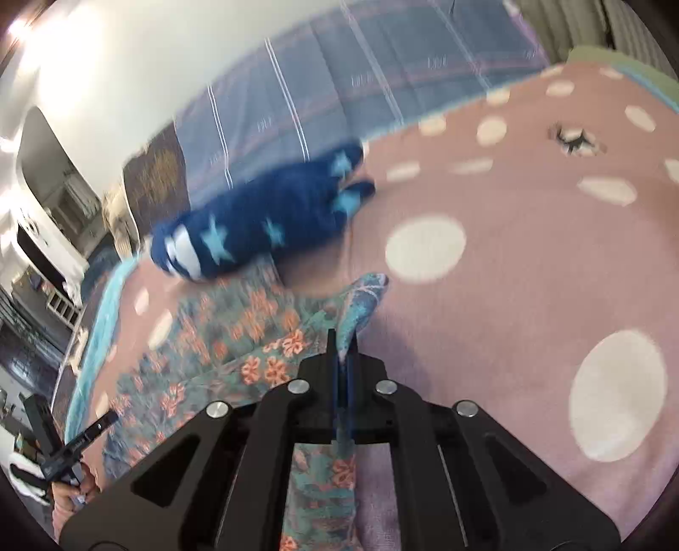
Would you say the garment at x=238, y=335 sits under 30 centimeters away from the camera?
yes
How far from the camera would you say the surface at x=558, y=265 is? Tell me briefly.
About 13.0 centimeters from the camera.
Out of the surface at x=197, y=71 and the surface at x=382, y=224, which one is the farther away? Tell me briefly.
My answer is the surface at x=197, y=71.
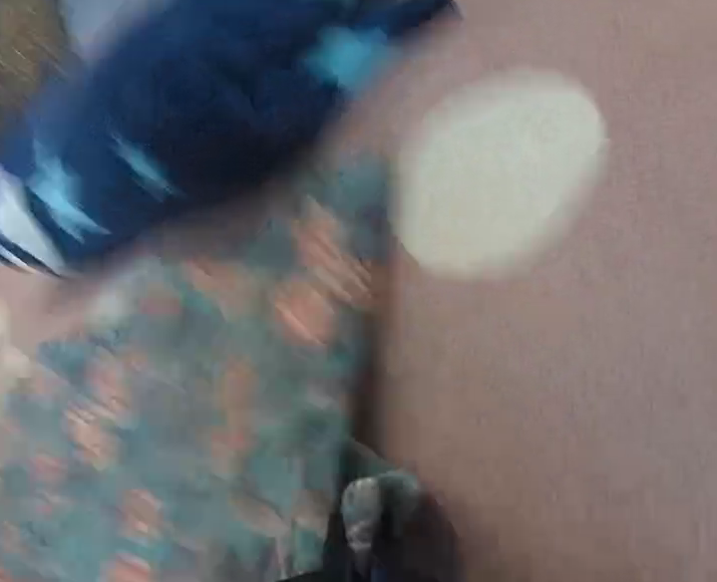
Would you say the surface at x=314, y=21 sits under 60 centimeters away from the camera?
yes
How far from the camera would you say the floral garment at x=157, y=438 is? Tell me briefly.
About 21.0 centimeters from the camera.
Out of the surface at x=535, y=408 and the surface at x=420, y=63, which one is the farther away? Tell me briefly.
My answer is the surface at x=420, y=63.
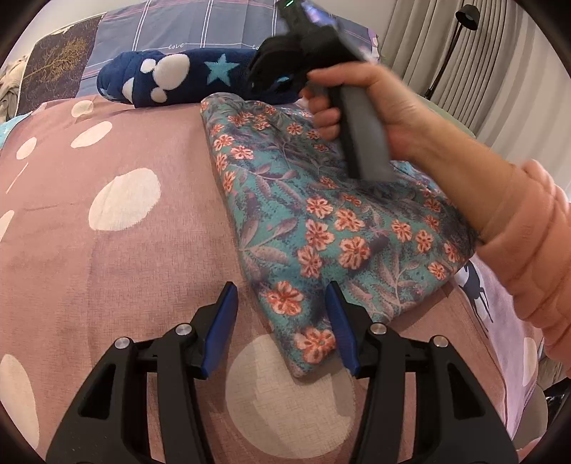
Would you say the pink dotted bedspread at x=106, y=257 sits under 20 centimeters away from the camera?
yes
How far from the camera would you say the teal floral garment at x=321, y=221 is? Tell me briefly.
About 13.1 centimeters from the camera.
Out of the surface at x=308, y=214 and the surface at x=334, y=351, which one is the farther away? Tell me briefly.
My answer is the surface at x=308, y=214.
